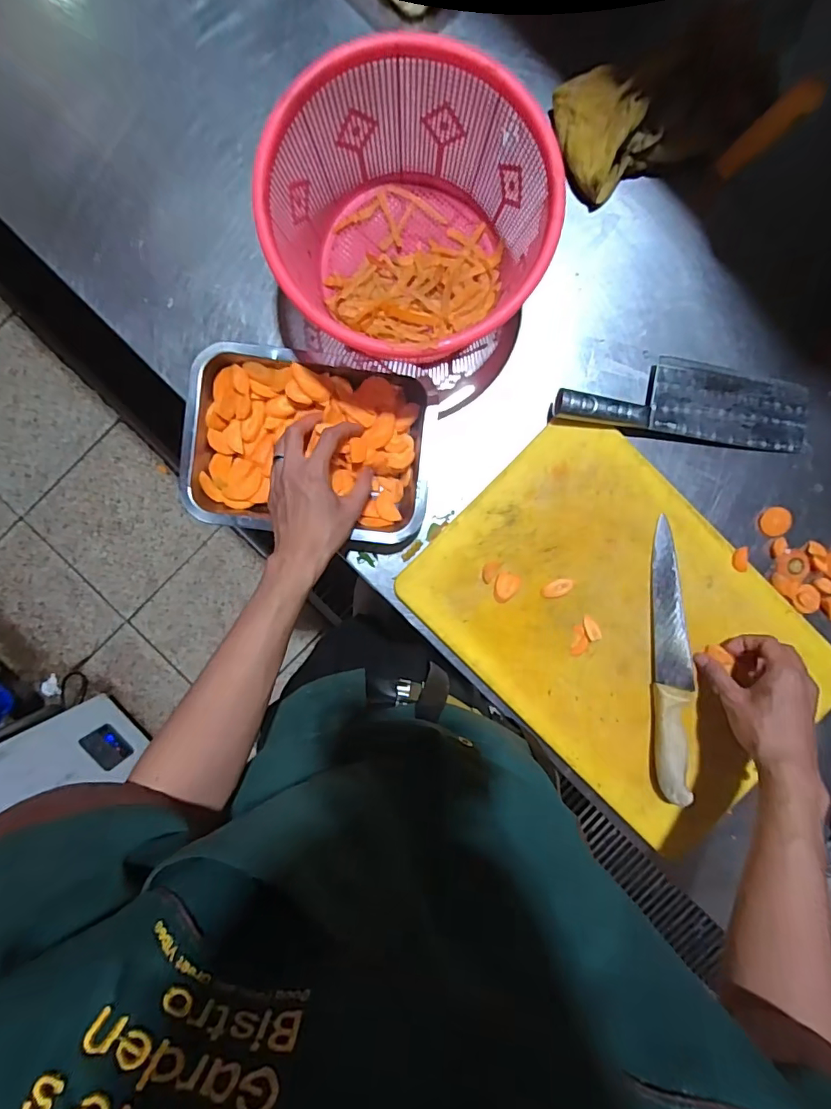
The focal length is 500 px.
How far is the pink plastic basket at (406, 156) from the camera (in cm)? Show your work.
Edges: (408, 31), (408, 363)
True size ≈ 32.1 cm
Size in the image = 363 - 31 = 332 px
Depth = focal length · true size / size in the image = 500 · 32.1 / 332 = 48.3 cm
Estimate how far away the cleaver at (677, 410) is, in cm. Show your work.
Edges: (559, 390), (807, 425)
True size ≈ 26.9 cm
Size in the image = √((807 - 559)² + (425 - 390)²) = 250 px
Depth = focal length · true size / size in the image = 500 · 26.9 / 250 = 53.8 cm
